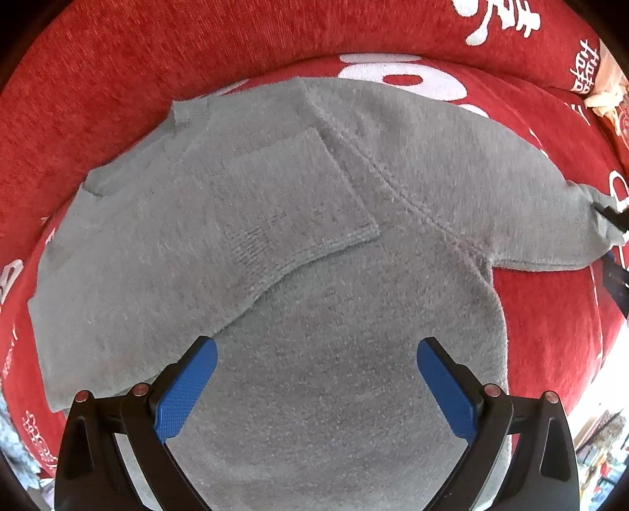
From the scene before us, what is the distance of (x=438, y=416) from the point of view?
5.00 inches

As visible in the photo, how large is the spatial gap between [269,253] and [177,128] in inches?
6.46

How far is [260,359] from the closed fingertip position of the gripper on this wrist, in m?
0.042

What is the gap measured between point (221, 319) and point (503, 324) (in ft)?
0.648

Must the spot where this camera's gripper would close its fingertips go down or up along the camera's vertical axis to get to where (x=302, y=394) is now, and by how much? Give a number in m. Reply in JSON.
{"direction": "down", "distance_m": 0.044}

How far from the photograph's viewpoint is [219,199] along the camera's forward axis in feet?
0.514

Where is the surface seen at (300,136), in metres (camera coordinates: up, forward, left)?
(0.097, 0.162, 0.011)

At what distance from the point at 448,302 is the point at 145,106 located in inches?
14.01

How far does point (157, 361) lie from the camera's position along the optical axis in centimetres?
13.9

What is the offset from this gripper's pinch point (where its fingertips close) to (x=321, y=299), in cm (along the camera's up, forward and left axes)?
(1.6, 1.2, -0.3)

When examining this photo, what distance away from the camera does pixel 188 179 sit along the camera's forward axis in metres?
0.161

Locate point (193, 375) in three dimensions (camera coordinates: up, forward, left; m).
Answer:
(-0.045, 0.084, 0.050)

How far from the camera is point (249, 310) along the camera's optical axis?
0.143 metres

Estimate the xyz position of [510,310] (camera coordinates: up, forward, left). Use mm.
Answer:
(-34, 144, -154)

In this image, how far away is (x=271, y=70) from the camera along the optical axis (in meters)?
0.190

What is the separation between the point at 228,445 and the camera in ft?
0.431

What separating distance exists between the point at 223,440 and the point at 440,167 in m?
0.257

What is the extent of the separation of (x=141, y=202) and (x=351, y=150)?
173 mm

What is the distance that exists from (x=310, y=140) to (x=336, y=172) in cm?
3.4

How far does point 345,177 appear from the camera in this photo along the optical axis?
0.510 feet

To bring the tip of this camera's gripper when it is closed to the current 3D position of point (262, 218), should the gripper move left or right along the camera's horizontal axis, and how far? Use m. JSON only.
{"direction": "left", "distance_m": 0.035}

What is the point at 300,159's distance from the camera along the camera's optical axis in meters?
0.159
